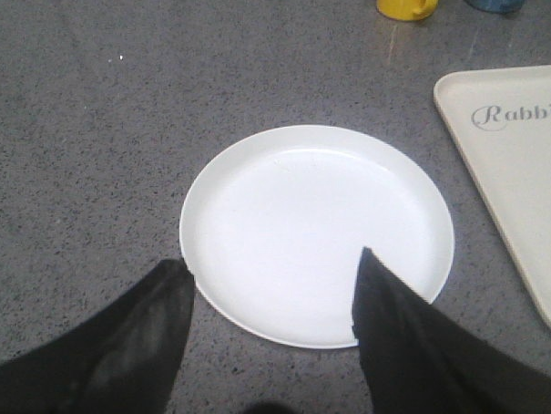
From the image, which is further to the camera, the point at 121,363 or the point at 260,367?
the point at 260,367

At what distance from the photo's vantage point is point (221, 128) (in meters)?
0.397

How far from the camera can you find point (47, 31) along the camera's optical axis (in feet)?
1.657

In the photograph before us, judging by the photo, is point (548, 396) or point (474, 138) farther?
point (474, 138)

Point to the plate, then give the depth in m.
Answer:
(315,229), 0.326 m

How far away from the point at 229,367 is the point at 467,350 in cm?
21.1

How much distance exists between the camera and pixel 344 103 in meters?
0.414

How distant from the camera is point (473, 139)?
37.7cm

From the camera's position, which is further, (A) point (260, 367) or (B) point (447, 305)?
(B) point (447, 305)

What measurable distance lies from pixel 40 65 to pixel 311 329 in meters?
0.396

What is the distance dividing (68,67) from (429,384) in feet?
1.590

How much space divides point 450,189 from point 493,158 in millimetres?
50

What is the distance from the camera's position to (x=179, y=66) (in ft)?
1.497

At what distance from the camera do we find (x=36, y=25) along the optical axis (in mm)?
514

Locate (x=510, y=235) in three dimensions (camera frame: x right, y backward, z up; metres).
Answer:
(0.163, -0.315, -0.020)

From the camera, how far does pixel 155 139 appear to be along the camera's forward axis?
389 millimetres

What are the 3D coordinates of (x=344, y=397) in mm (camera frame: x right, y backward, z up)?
(39, -256, -106)

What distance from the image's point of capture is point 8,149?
0.386 meters
